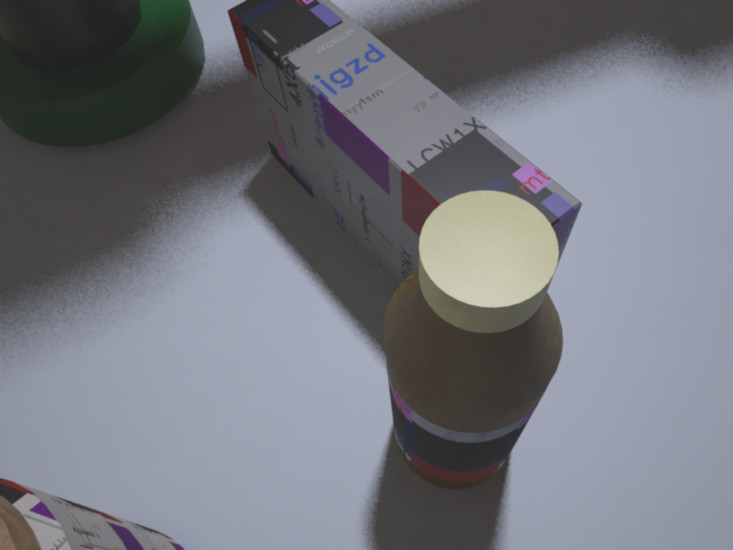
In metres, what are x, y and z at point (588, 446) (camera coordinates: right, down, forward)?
(0.092, 0.071, 0.253)

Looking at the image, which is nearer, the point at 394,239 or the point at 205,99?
the point at 394,239

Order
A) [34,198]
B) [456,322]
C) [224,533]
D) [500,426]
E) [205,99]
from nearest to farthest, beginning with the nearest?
[456,322], [500,426], [224,533], [34,198], [205,99]

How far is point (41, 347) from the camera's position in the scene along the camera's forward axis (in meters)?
0.294

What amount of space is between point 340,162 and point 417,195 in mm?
57

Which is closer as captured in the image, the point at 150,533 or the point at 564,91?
the point at 150,533

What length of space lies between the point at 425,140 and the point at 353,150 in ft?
0.106

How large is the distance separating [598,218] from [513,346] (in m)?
0.187

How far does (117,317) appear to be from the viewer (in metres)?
0.299

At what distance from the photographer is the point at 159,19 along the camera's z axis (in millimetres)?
354

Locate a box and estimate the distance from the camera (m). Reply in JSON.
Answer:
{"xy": [374, 131], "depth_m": 0.221}

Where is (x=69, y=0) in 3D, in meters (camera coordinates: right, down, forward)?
(-0.150, -0.139, 0.308)

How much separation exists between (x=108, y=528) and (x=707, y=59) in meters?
0.383

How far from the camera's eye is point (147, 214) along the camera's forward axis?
1.079 ft

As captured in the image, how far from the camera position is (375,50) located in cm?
24.1

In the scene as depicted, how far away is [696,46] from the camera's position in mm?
361

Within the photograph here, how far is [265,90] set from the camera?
28.3 cm

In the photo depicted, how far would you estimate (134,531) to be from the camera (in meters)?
0.201
